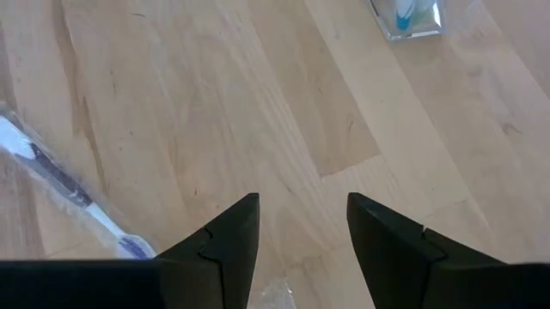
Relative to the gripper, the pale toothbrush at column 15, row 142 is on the left.
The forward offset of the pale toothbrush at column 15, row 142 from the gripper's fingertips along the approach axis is 0.089 m.
